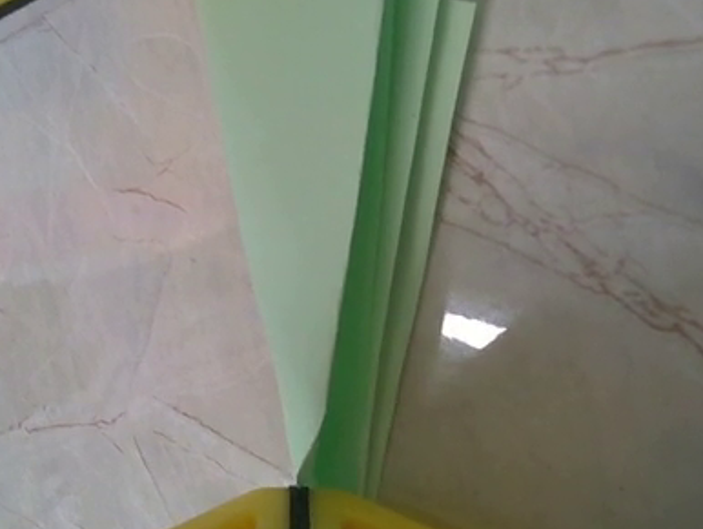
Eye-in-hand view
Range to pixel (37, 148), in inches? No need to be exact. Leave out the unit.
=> 5
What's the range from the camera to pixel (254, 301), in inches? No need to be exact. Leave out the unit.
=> 4
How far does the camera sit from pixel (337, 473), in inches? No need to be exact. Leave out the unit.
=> 4
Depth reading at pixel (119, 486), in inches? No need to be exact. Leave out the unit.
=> 6
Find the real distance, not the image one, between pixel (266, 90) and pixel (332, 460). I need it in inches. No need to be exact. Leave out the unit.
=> 2
